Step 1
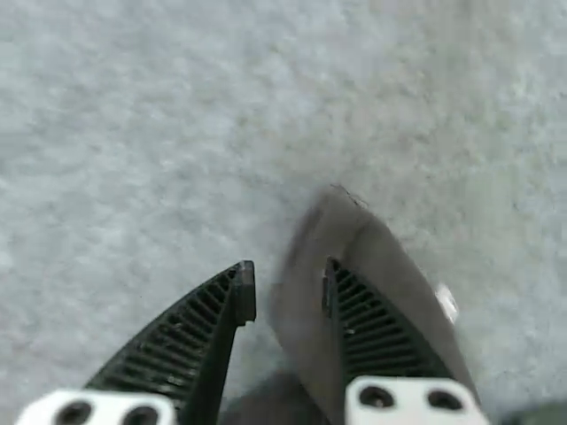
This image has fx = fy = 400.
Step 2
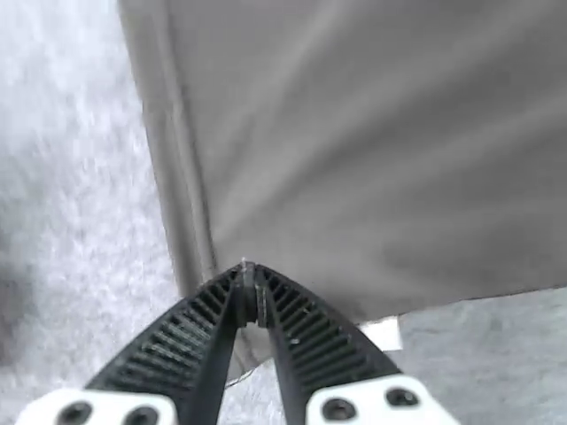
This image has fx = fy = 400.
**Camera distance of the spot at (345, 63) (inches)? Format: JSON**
{"result_in": 6.7}

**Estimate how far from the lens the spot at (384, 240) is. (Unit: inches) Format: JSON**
{"result_in": 7.3}

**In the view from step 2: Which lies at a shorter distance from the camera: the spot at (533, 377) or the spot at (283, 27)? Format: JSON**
{"result": "spot at (283, 27)"}

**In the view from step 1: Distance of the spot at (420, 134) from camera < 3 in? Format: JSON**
{"result": false}

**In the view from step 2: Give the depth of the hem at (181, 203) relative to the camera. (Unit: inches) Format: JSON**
{"result_in": 7.2}

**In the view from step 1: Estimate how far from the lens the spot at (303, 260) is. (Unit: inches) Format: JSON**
{"result_in": 6.1}

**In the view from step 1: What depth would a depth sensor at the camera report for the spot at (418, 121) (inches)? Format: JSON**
{"result_in": 6.3}

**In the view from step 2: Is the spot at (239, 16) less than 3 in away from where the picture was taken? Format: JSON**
{"result": false}

